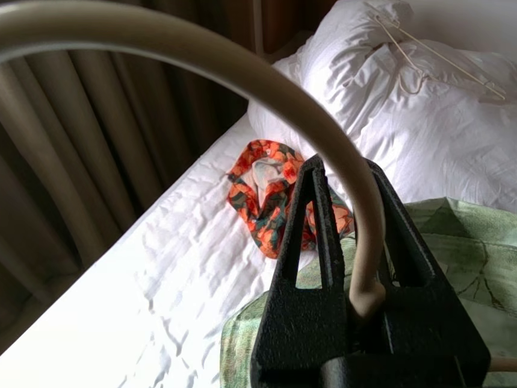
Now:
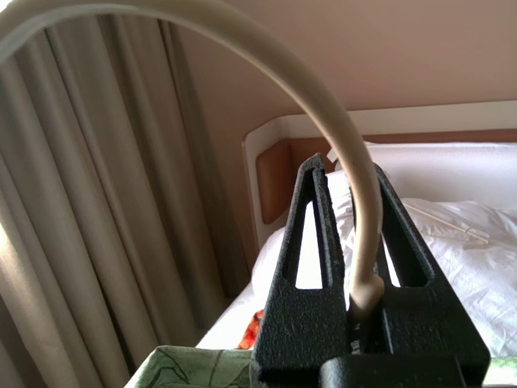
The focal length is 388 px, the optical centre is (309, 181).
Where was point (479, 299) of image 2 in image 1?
[483, 154]
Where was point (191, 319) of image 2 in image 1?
[185, 145]
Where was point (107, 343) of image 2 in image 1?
[102, 158]
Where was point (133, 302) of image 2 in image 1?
[126, 121]
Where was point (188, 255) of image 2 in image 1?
[181, 81]
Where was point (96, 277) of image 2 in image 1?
[85, 91]
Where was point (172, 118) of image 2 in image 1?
out of view
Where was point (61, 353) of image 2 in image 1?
[56, 162]
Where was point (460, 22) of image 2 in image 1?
out of view
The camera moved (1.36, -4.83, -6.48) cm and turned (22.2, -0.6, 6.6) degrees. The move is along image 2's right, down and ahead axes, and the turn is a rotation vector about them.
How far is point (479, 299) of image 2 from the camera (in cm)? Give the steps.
In image 1: (483, 154)
Lens distortion: small
With the camera's turn undone = (483, 154) rotated by (-22.2, 0.6, -6.6) degrees = (499, 287)
Shift in x = 499 - 479 = 20 px
Pixels from centre = 499 - 309 = 190 px
Depth = (focal length * move right - pixels from centre * move ahead) / shift = (388 * 1.36 - 190 * (-6.48)) / 20 = (527.68 - (-1231.2)) / 20 = 1758.88 / 20 = 87.9 cm
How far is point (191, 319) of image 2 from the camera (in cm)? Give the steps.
In image 1: (185, 145)
Lens distortion: small
With the camera's turn undone = (185, 145) rotated by (-22.2, 0.6, -6.6) degrees = (189, 314)
Shift in y = 314 - 319 = -5 px, too small to triangulate
Depth ≈ 197.1 cm
